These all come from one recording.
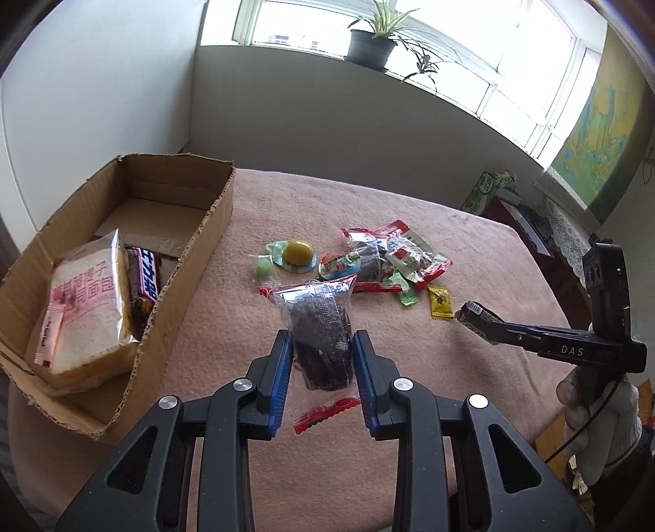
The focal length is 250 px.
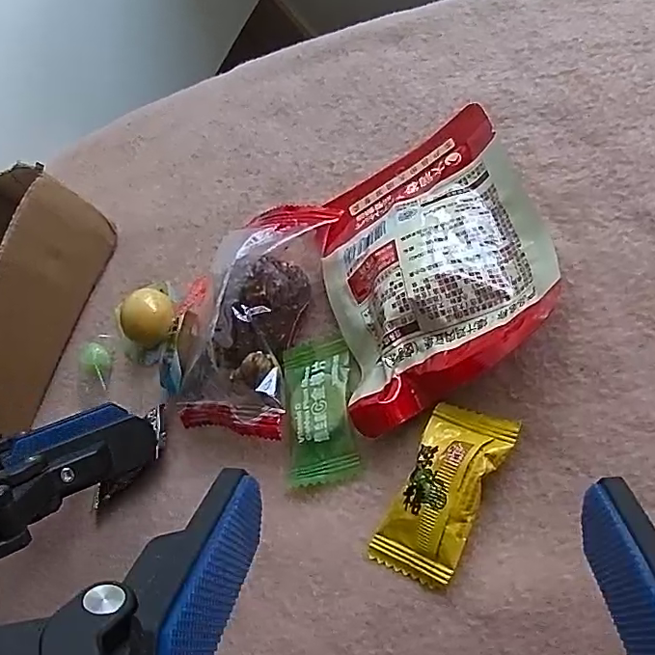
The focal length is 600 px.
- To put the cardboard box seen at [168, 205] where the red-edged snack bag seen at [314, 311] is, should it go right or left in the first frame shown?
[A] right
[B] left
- [A] right
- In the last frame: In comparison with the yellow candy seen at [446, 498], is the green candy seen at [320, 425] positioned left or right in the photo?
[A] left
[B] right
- [A] left
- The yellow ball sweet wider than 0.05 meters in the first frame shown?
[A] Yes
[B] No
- [B] No
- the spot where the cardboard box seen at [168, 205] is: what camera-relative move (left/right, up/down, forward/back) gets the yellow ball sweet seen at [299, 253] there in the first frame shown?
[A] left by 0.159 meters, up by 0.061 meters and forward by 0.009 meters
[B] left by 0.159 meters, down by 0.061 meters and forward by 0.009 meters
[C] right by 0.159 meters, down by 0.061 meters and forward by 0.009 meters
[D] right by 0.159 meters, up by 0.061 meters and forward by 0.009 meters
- [A] left by 0.159 meters, up by 0.061 meters and forward by 0.009 meters
